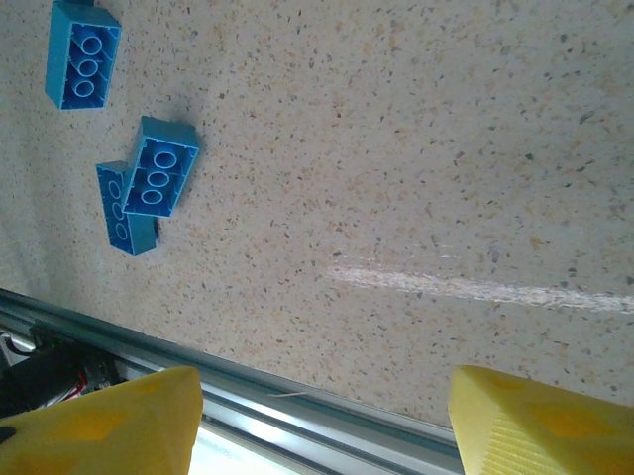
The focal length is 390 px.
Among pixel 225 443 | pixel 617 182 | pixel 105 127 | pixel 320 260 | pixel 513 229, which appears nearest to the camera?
pixel 617 182

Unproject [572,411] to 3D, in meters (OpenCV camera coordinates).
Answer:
(0.046, 0.031, 0.069)

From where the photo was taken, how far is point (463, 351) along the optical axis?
7.43 inches

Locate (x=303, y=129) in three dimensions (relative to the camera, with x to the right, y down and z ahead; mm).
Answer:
(-8, -57, 197)

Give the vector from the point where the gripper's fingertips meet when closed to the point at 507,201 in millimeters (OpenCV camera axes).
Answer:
(75, -51, 63)

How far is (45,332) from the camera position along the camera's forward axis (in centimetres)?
50.6

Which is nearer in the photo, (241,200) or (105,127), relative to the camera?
(241,200)

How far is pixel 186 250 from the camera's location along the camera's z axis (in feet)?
0.934

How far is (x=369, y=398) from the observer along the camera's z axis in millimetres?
233

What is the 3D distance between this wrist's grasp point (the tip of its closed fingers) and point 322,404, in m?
0.193

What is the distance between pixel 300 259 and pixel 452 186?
0.097 metres

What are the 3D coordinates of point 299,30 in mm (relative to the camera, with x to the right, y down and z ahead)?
(-9, -99, 180)

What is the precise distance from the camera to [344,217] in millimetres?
201

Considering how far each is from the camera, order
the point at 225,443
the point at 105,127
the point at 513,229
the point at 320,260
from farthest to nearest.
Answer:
1. the point at 225,443
2. the point at 105,127
3. the point at 320,260
4. the point at 513,229

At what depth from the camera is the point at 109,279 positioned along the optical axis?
0.368m

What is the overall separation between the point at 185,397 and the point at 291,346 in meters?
0.177

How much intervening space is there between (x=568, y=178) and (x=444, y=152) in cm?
4.7

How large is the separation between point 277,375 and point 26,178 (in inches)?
13.34

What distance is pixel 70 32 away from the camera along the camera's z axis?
8.90 inches

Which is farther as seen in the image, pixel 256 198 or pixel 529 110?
pixel 256 198

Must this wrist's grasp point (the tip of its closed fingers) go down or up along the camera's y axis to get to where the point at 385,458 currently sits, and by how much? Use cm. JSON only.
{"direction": "down", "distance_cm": 10.4}

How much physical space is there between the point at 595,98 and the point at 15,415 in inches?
21.23

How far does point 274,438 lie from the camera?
30.4cm

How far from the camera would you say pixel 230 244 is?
256mm

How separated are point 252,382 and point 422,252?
190 mm

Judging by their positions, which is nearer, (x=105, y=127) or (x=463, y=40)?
(x=463, y=40)

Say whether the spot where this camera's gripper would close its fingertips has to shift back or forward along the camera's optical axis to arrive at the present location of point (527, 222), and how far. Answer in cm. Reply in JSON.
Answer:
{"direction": "forward", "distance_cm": 6.1}
